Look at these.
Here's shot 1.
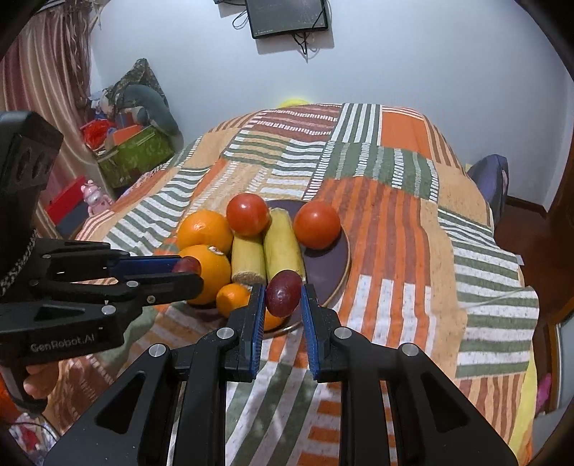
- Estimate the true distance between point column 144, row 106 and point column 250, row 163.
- 135.6 cm or so.
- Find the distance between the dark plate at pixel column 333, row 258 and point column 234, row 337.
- approx 16.4 cm
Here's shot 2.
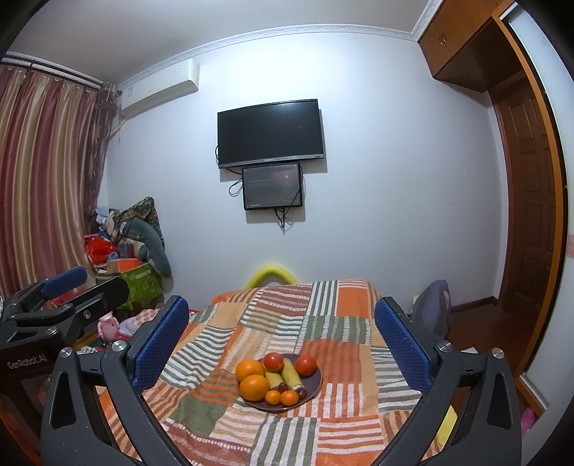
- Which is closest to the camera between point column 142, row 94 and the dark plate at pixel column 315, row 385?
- It's the dark plate at pixel column 315, row 385.
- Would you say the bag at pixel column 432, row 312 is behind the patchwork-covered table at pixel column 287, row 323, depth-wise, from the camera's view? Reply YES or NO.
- YES.
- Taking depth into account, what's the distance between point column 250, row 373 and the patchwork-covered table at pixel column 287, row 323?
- Close to 28.7 cm.
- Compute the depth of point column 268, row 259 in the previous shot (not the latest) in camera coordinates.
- It's roughly 21.9 cm from the lens.
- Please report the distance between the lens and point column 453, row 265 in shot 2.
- About 138.3 cm from the camera.
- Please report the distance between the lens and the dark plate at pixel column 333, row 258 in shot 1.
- Close to 22.3 cm.
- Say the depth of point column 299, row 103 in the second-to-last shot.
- Estimated at 108.0 cm.
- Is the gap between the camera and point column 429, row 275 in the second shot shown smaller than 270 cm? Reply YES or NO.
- YES.
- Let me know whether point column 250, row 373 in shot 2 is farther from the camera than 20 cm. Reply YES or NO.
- YES.
